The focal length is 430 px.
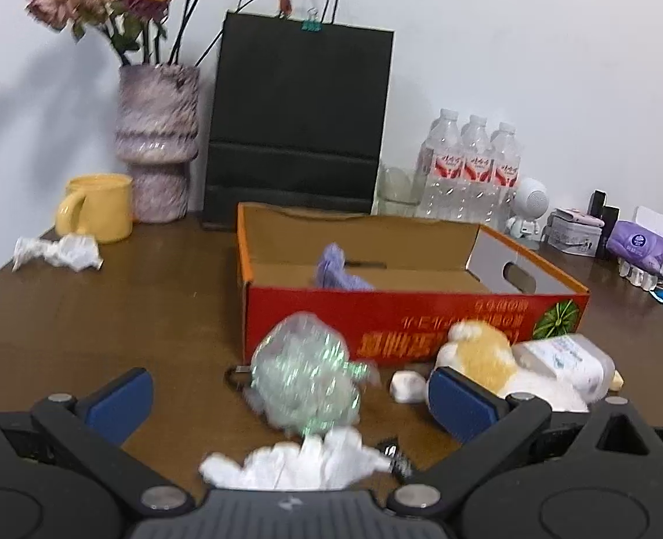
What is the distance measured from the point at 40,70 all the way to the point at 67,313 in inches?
21.08

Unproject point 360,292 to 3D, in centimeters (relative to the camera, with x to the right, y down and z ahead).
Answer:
(2.1, 1.6, 30.8)

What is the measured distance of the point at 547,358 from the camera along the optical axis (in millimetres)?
305

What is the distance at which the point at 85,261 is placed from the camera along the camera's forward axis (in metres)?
0.42

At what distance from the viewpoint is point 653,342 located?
451mm

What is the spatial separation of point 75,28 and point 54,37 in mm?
228

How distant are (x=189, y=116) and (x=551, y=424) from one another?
0.61 m

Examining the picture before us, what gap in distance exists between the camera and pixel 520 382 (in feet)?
0.84

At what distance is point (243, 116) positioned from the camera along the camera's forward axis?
582 millimetres

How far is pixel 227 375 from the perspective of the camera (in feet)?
1.00

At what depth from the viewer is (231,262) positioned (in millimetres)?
515

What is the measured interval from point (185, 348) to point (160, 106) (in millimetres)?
382

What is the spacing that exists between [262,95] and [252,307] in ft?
1.30

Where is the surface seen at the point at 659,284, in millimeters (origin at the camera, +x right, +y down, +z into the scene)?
(644, 30, 667)

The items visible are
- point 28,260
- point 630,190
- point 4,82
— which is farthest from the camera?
point 630,190

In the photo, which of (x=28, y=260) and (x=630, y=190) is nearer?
(x=28, y=260)

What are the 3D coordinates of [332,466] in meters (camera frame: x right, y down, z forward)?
(0.002, 0.095, 0.194)

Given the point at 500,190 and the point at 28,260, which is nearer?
the point at 28,260

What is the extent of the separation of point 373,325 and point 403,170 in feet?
1.67

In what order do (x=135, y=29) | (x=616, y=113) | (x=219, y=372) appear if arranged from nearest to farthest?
(x=219, y=372) → (x=135, y=29) → (x=616, y=113)

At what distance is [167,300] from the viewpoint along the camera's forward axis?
401mm

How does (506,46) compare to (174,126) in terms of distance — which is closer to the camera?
(174,126)

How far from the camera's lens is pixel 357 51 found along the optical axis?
1.889 feet
